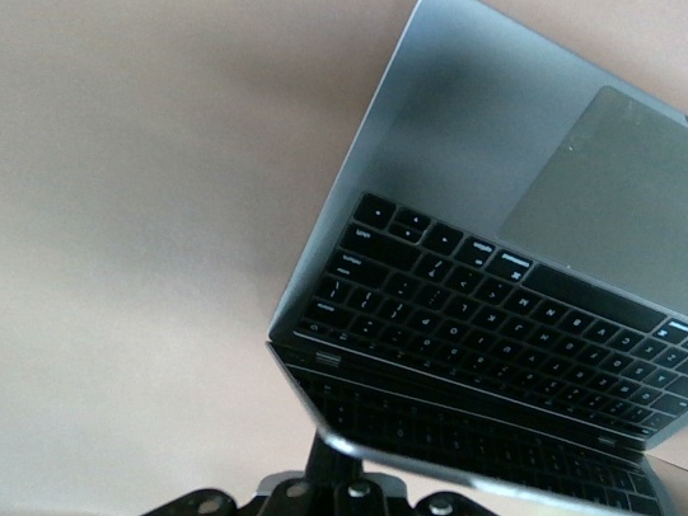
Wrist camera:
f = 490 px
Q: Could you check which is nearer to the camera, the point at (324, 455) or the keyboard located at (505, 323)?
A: the point at (324, 455)
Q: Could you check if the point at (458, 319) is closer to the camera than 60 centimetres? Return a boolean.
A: true
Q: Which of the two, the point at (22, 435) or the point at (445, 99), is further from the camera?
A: the point at (22, 435)
